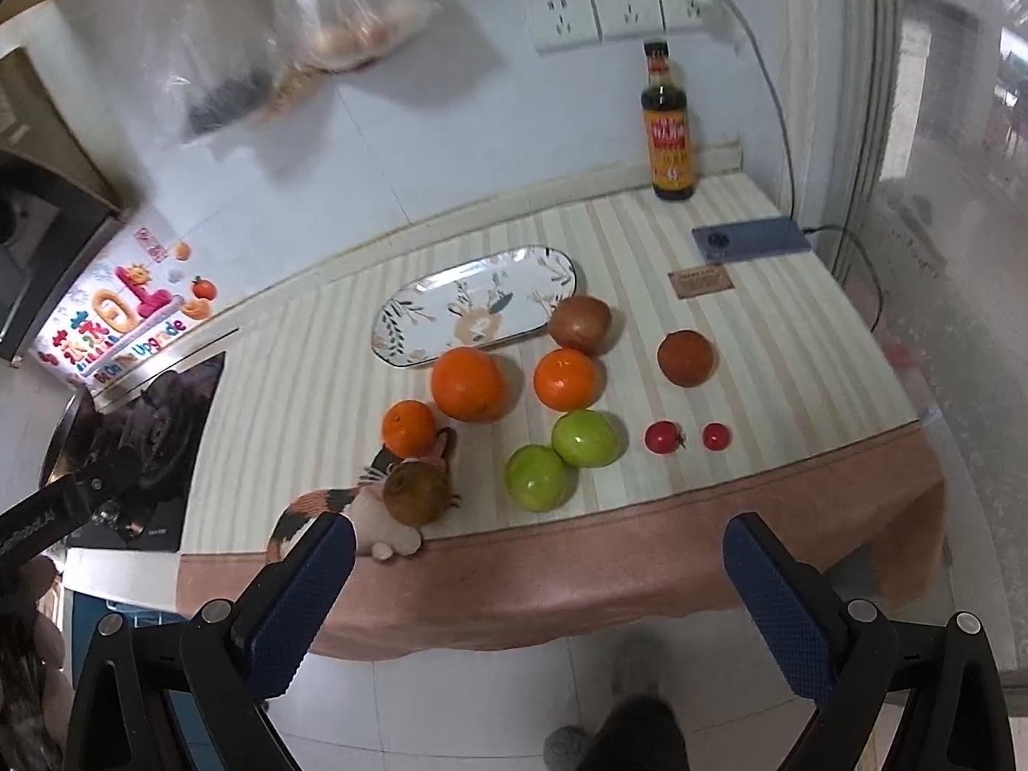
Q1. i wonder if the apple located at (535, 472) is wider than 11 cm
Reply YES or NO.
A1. NO.

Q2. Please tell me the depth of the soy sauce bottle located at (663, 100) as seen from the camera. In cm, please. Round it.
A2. 48 cm.

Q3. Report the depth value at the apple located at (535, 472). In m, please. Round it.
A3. 0.39 m.

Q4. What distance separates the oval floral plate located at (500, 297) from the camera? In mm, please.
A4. 572 mm.

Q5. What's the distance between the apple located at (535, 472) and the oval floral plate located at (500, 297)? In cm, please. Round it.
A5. 27 cm.

